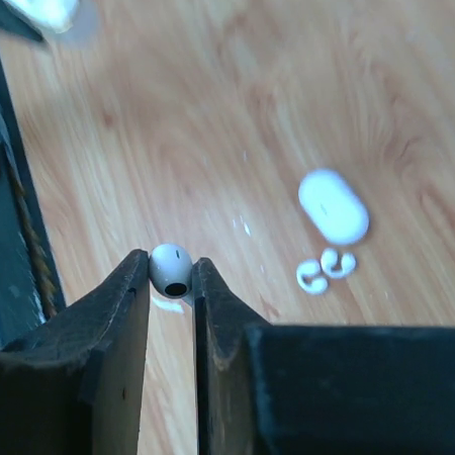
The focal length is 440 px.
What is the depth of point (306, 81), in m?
0.403
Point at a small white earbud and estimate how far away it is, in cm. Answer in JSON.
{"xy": [310, 280], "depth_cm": 37.3}
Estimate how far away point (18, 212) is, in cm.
51.4
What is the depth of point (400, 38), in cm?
37.6
